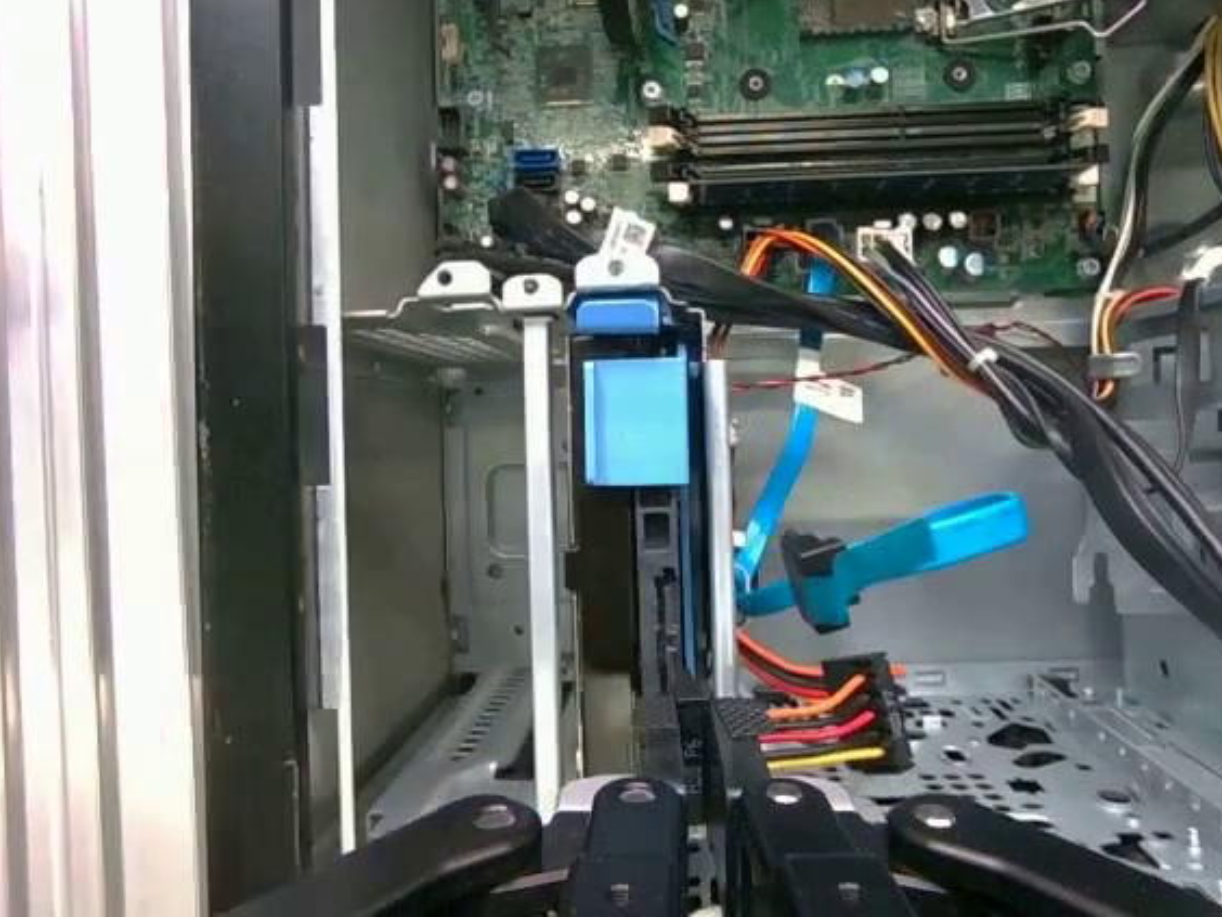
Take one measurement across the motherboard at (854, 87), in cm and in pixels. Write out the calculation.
True span ≈ 24.2 cm
Edges: (440, 87), (1097, 87)
Span in pixels = 1097 - 440 = 657 px
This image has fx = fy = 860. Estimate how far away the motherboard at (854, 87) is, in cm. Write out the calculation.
Depth = focal length × true span / span in pixels = 860 × 24.2 / 657 = 31.7 cm
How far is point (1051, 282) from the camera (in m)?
0.312
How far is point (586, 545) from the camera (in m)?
0.183
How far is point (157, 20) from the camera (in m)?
0.353
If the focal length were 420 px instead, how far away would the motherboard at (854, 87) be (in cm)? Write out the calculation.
Depth = focal length × true span / span in pixels = 420 × 24.2 / 657 = 15.5 cm
